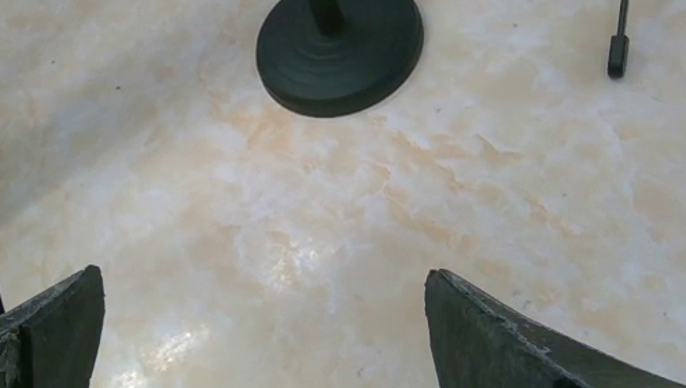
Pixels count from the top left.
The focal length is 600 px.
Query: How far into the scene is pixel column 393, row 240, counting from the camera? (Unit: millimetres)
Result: About 329 mm
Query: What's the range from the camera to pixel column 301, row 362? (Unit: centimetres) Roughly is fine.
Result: About 31 cm
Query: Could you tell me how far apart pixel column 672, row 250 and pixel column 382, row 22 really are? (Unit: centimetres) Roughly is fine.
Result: About 21 cm
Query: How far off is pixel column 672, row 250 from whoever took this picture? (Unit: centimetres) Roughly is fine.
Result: About 30 cm
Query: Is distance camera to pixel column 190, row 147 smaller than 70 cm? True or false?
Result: True
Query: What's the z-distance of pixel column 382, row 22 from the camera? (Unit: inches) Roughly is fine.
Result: About 15 in
